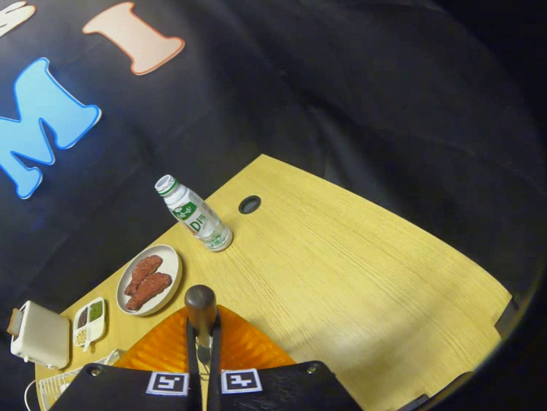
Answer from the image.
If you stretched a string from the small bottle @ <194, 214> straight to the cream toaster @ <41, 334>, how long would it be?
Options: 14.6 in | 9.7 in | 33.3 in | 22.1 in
22.1 in

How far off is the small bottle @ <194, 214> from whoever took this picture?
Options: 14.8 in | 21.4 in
14.8 in

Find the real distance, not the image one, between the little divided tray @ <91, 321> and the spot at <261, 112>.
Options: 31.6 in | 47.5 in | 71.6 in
31.6 in

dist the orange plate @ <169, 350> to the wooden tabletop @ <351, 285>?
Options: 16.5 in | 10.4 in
10.4 in

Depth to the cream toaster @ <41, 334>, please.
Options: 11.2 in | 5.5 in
11.2 in

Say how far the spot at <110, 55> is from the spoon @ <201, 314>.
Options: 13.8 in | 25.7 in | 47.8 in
25.7 in

